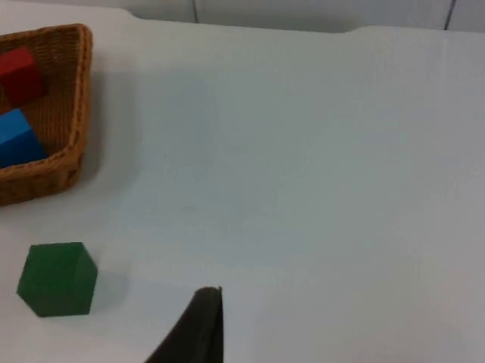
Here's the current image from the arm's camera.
A robot reported the green cube at [57, 280] as the more distant object compared with the red cube at [20, 79]. Was that report accurate? no
In a left-right mirrored copy of this photo, which side shows the blue cube at [20, 147], left or right? right
